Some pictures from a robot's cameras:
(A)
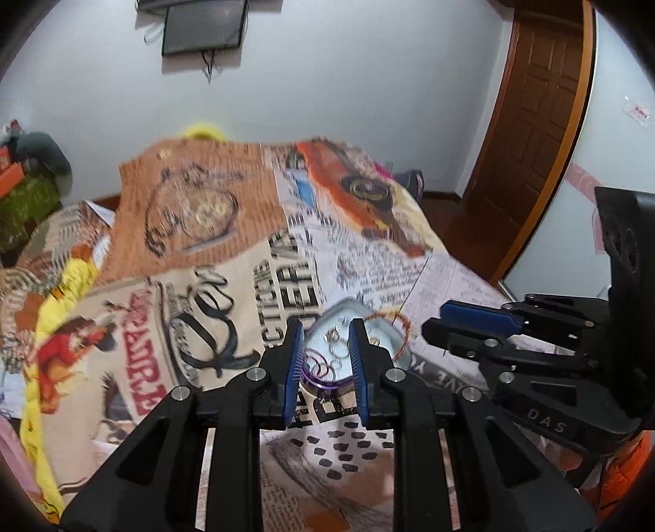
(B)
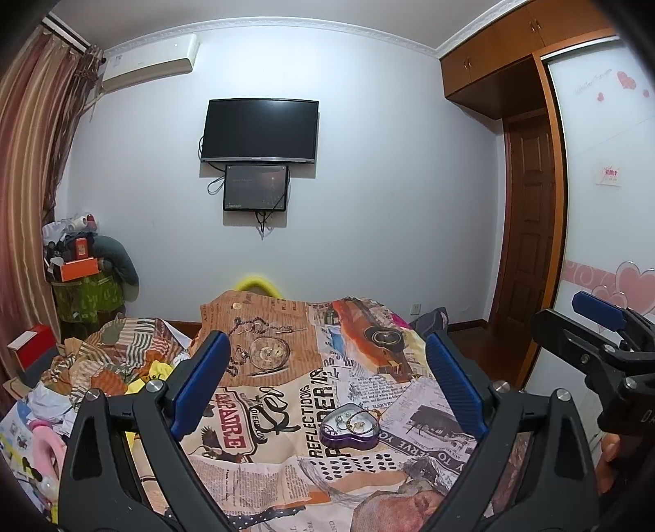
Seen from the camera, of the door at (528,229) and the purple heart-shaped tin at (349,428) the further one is the door.
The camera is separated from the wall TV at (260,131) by 1353 mm.
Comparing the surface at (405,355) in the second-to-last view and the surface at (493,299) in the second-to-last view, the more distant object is the surface at (493,299) in the second-to-last view.
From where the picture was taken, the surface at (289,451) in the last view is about 313 mm away.
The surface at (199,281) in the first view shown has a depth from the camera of 303 mm.
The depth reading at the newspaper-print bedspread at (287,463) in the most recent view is 285 mm.
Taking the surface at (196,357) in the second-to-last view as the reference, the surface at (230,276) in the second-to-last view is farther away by 97 mm.
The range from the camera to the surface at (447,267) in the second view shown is 1886 mm.
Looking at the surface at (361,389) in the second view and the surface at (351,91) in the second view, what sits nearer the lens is the surface at (361,389) in the second view.
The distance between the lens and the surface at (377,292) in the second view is 1796 mm.
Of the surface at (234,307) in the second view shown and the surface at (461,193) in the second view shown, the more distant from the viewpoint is the surface at (461,193) in the second view shown.
